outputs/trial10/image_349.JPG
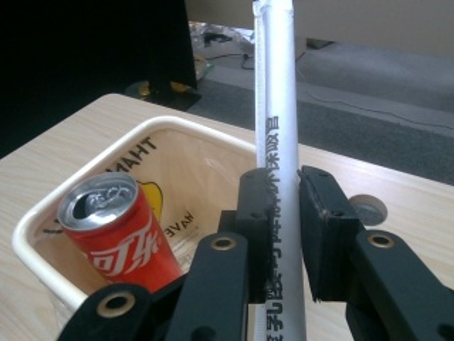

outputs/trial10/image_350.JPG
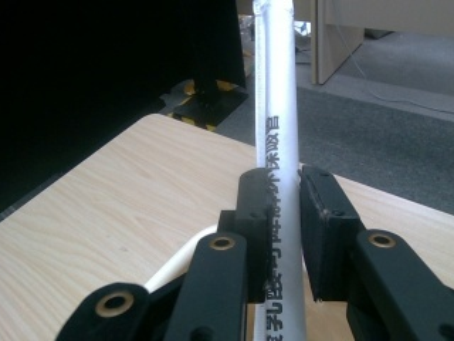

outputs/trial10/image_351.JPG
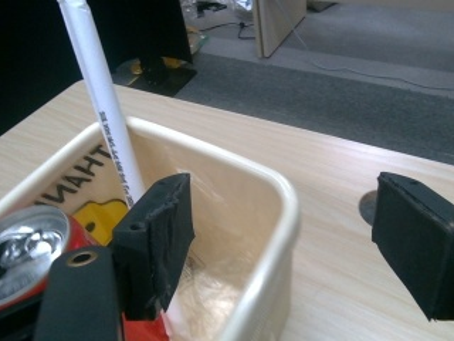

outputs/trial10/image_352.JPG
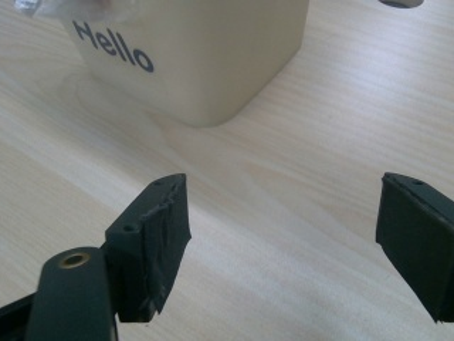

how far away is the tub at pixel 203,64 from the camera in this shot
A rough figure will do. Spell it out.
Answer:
Seventeen centimetres.
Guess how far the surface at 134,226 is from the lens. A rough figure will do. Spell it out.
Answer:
Seven centimetres.
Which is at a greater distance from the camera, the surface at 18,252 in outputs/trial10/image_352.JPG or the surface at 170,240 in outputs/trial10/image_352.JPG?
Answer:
The surface at 18,252 in outputs/trial10/image_352.JPG.
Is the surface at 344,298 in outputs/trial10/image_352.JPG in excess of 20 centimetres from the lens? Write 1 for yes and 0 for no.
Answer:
0
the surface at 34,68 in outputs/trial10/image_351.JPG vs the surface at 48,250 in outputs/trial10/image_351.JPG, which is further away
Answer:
The surface at 34,68 in outputs/trial10/image_351.JPG.
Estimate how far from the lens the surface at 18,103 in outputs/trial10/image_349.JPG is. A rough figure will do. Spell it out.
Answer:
One hundred nine centimetres.
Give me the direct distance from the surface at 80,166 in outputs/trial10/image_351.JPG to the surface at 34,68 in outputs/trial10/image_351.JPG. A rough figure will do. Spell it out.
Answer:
One hundred eight centimetres.
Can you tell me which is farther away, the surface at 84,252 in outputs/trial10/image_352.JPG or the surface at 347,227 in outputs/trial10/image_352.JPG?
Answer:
The surface at 347,227 in outputs/trial10/image_352.JPG.
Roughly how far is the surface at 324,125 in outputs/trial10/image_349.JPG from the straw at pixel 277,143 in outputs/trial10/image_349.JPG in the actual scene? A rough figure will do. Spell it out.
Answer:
One hundred fifty-three centimetres.
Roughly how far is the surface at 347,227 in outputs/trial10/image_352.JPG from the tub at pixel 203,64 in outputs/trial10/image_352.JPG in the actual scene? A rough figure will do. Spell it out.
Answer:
Twelve centimetres.
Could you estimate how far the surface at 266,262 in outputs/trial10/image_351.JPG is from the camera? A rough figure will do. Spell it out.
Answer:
Fourteen centimetres.
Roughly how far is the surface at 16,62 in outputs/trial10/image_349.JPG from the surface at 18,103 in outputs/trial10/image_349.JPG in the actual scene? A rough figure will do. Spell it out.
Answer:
Thirteen centimetres.
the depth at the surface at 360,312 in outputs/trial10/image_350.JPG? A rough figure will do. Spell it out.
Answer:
Seven centimetres.
